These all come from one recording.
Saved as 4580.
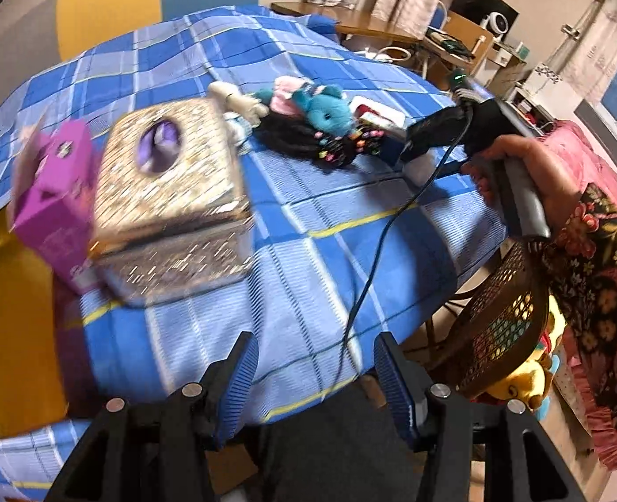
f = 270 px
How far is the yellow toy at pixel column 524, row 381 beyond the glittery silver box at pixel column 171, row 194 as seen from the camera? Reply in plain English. The depth of the yellow toy at pixel column 524, row 381 exceeds that of the glittery silver box at pixel column 171, row 194 by 12.6 centimeters.
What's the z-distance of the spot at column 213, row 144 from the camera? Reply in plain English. The estimated depth of the spot at column 213, row 144 from the camera is 18.4 centimeters.
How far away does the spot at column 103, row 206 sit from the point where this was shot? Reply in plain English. Measured from the camera, the spot at column 103, row 206 is 14.0 centimeters away.
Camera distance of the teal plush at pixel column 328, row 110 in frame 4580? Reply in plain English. The teal plush at pixel column 328, row 110 in frame 4580 has a depth from the camera of 32.6 centimeters.
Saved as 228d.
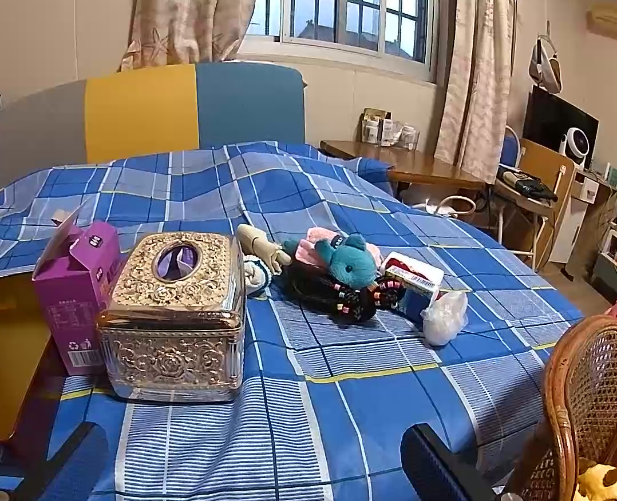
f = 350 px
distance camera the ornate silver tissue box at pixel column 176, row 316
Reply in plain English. From the lens, the ornate silver tissue box at pixel column 176, row 316 is about 24.4 centimeters away.
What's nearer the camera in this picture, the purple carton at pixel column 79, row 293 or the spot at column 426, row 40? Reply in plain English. Looking at the purple carton at pixel column 79, row 293 and the spot at column 426, row 40, what sits nearer the lens is the purple carton at pixel column 79, row 293.
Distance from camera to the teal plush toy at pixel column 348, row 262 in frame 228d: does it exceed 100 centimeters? No.
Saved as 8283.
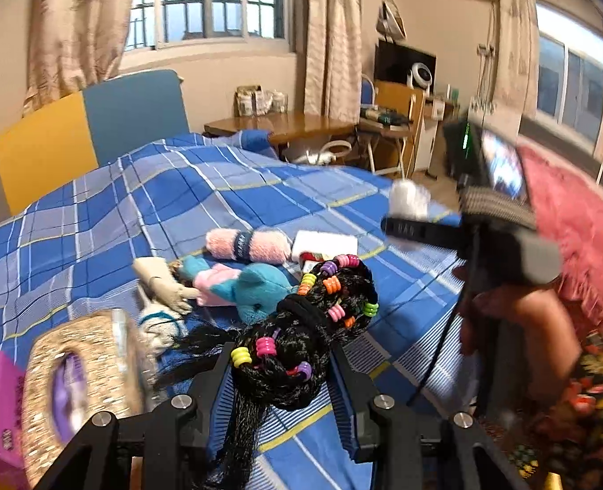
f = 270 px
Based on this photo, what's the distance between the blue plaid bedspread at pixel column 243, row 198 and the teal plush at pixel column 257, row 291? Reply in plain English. Going straight from the blue plaid bedspread at pixel column 243, row 198 to the teal plush at pixel column 257, row 291 covers 31.1 centimeters.
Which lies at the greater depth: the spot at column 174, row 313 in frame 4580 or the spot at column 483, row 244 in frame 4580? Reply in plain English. When the spot at column 174, row 313 in frame 4580 and the spot at column 483, row 244 in frame 4580 are compared by camera distance, the farther is the spot at column 483, row 244 in frame 4580.
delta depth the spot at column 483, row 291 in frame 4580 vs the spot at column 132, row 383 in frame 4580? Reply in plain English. The spot at column 483, row 291 in frame 4580 is farther from the camera than the spot at column 132, row 383 in frame 4580 by 23.7 centimeters.
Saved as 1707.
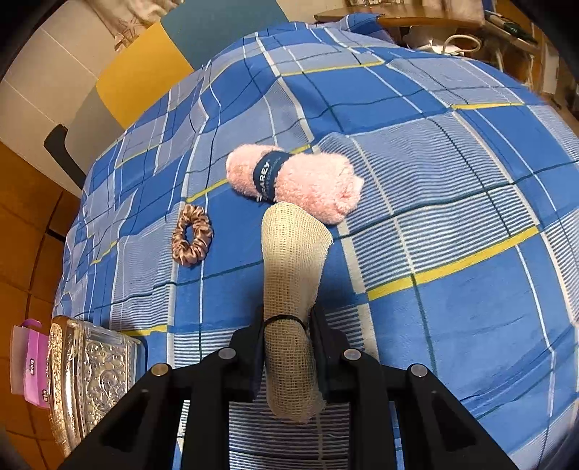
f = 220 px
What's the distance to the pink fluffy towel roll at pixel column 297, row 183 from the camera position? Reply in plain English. The pink fluffy towel roll at pixel column 297, row 183 is at a depth of 15.2 centimeters.
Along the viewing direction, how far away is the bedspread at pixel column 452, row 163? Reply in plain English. The bedspread at pixel column 452, row 163 has a depth from the camera of 14.0 centimeters.
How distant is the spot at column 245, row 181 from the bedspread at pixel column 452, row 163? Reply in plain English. Going straight from the bedspread at pixel column 452, row 163 to the spot at column 245, row 181 covers 18.6 centimeters.
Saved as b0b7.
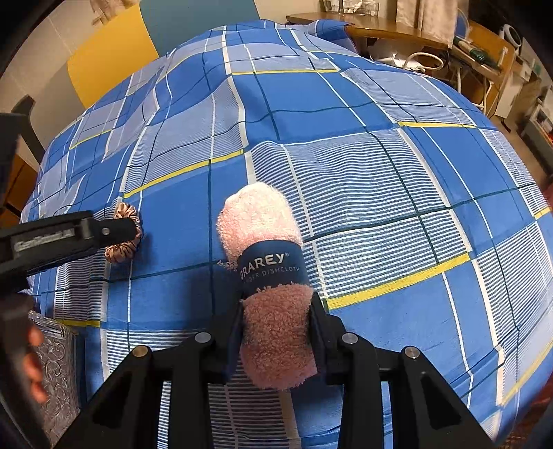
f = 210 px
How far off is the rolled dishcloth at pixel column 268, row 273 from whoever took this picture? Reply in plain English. From the lens, the rolled dishcloth at pixel column 268, row 273 is about 10.8 centimeters away.
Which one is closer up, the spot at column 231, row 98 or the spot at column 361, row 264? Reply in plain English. From the camera's viewpoint, the closer of the spot at column 231, row 98 and the spot at column 361, row 264 is the spot at column 361, row 264.
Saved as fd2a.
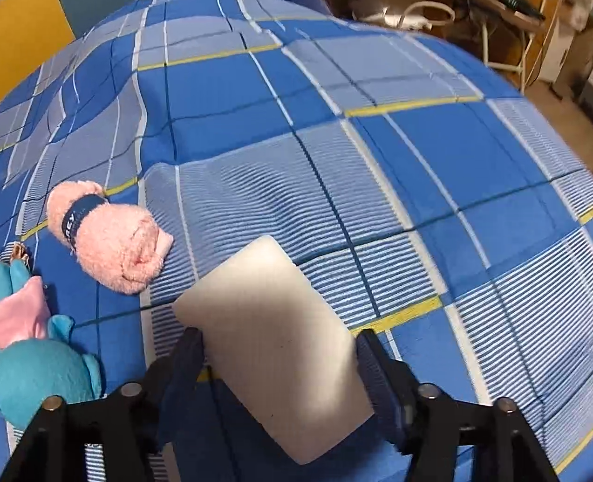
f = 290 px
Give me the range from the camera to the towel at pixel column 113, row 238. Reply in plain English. The camera sees the towel at pixel column 113, row 238 at a depth of 14.1 centimeters.
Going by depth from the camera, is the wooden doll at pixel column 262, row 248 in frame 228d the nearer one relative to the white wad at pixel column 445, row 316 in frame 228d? No.
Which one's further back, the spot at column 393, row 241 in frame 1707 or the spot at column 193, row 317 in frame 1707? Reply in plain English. Out of the spot at column 393, row 241 in frame 1707 and the spot at column 193, row 317 in frame 1707, the one further from the camera is the spot at column 193, row 317 in frame 1707.
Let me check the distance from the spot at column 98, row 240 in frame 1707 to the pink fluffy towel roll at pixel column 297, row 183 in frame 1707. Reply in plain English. As the crow flies, the spot at column 98, row 240 in frame 1707 to the pink fluffy towel roll at pixel column 297, row 183 in frame 1707 is 48.5 centimeters.
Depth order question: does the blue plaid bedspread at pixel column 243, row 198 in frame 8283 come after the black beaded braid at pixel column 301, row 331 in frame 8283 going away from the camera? Yes.
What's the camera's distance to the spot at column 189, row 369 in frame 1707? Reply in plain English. The spot at column 189, row 369 in frame 1707 has a depth from the camera of 7.0 centimeters.
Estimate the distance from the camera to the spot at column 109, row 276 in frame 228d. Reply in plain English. The spot at column 109, row 276 in frame 228d has a depth from the camera of 29.0 centimeters.
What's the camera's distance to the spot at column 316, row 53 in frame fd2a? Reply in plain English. The z-distance from the camera to the spot at column 316, row 53 in frame fd2a is 26.9 centimeters.
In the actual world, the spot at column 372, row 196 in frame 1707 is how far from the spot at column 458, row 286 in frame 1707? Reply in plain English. The vector from the spot at column 372, row 196 in frame 1707 to the spot at column 458, row 286 in frame 1707 has a length of 9.3 centimeters.
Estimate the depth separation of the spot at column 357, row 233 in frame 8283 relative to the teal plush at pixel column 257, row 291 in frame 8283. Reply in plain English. Relative to the teal plush at pixel column 257, row 291 in frame 8283, the spot at column 357, row 233 in frame 8283 is further back by 19.7 centimeters.
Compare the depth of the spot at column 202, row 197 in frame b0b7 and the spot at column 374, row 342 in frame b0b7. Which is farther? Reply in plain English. In terms of distance to the camera, between the spot at column 202, row 197 in frame b0b7 and the spot at column 374, row 342 in frame b0b7 the larger belongs to the spot at column 202, row 197 in frame b0b7.
